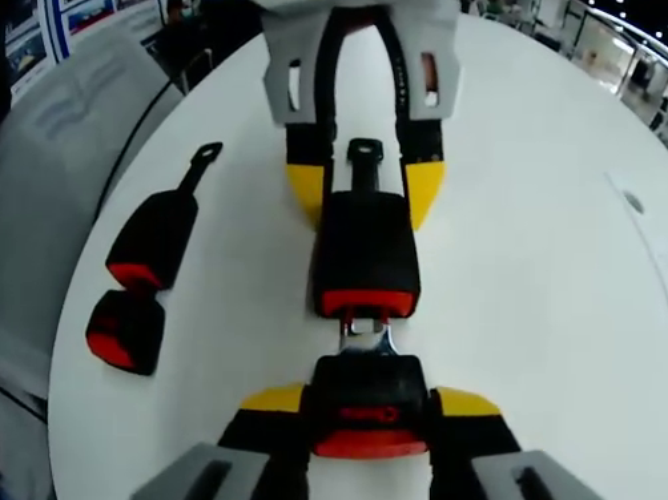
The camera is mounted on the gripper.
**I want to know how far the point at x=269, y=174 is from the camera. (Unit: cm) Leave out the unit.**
22

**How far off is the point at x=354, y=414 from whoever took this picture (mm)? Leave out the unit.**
95

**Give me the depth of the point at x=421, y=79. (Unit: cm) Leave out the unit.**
11

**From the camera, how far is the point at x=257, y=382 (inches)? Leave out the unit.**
5

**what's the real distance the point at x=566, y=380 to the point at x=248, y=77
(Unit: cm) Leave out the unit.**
50

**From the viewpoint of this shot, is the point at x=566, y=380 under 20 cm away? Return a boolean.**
true

